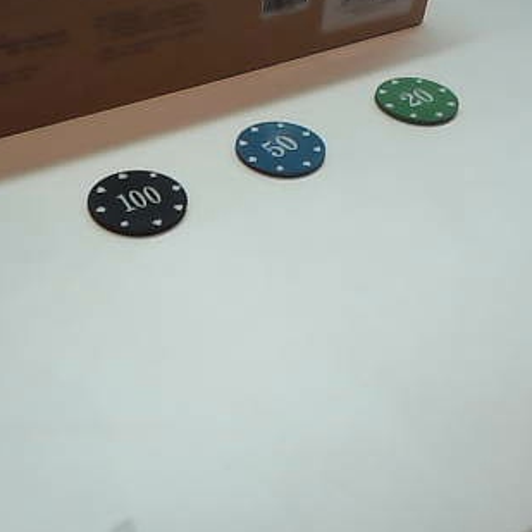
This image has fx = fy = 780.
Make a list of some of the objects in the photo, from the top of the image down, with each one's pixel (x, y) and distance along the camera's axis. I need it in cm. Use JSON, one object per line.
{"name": "green poker chip", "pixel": [414, 100], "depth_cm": 36.5}
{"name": "blue poker chip", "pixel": [279, 148], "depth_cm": 33.3}
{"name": "black poker chip", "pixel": [124, 202], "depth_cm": 30.1}

